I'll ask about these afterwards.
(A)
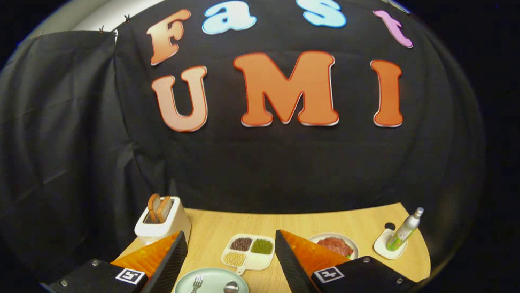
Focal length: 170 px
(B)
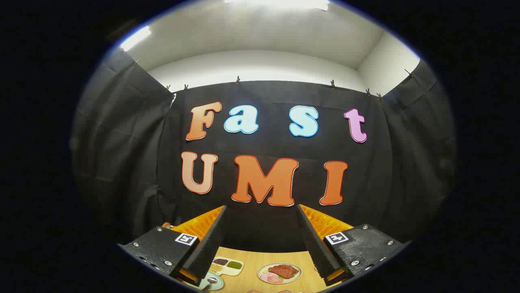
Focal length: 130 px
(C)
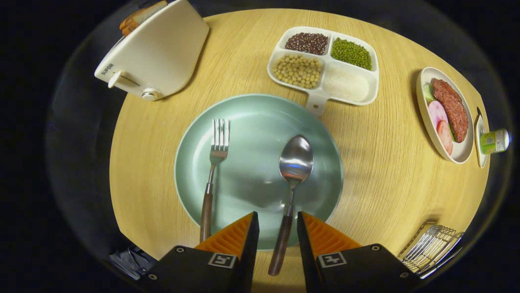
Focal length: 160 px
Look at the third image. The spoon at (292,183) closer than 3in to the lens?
no
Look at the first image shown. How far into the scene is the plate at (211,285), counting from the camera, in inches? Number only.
12.5
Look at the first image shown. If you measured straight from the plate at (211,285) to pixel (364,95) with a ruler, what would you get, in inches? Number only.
33.9
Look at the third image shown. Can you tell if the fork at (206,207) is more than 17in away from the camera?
no
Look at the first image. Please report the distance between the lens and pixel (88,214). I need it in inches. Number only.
19.4
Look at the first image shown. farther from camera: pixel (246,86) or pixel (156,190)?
pixel (156,190)
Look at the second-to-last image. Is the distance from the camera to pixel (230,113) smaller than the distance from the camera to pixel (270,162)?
no
